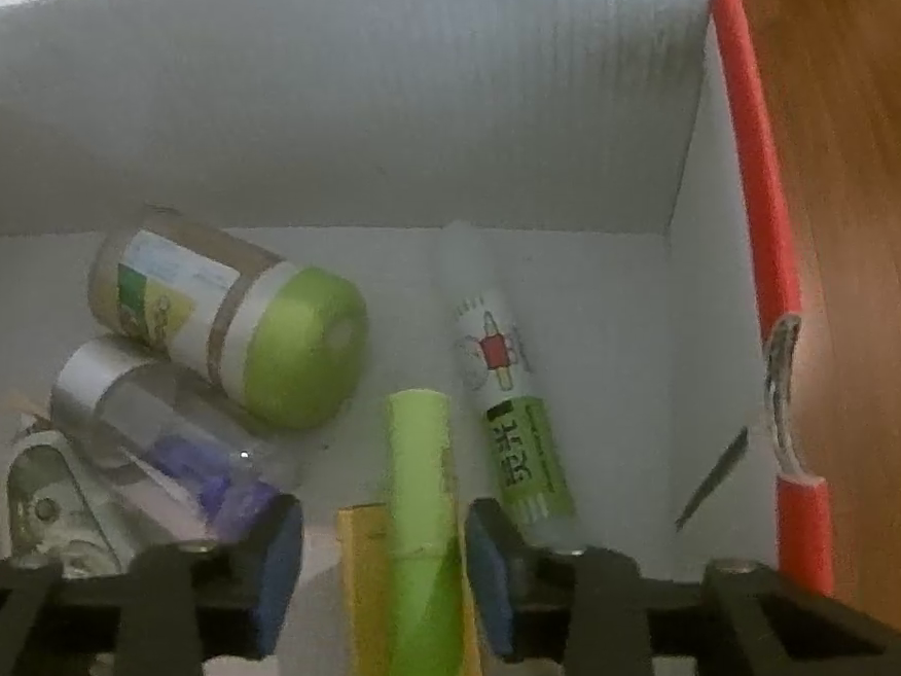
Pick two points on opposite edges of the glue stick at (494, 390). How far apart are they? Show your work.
True size ≈ 1.8 cm
Edges: (473, 397), (535, 379)
Apparent size = √((535 - 473)² + (397 - 379)²) = 65 px
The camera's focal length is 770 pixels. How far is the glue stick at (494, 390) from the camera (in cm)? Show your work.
Depth = focal length × true size / apparent size = 770 × 1.8 / 65 = 21.3 cm
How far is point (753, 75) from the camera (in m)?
0.14
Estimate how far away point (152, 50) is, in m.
0.20
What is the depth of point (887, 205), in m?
1.05
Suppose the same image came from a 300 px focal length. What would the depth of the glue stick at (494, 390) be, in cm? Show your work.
Depth = focal length × true size / apparent size = 300 × 1.8 / 65 = 8.3 cm
